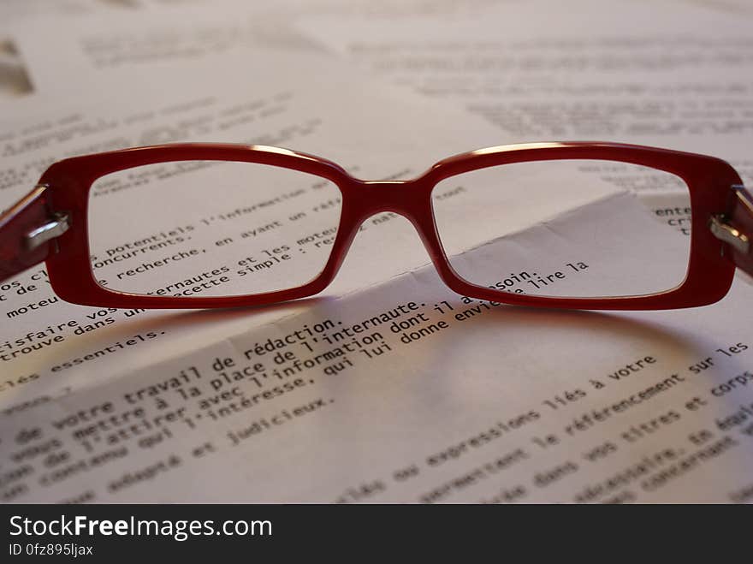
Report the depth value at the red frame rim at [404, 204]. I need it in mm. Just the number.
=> 229
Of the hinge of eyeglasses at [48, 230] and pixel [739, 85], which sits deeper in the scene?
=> pixel [739, 85]
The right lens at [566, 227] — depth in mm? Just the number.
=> 243
